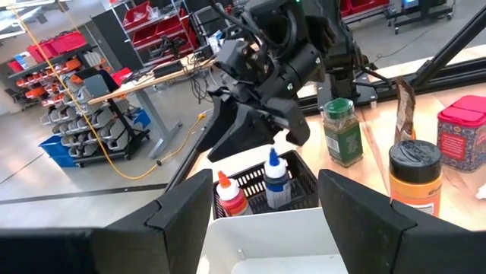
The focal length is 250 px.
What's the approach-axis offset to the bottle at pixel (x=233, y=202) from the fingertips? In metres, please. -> 0.179 m
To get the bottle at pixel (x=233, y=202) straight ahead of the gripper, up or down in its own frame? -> down
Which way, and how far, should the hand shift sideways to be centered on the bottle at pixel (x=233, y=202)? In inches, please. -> left by 1.0 in
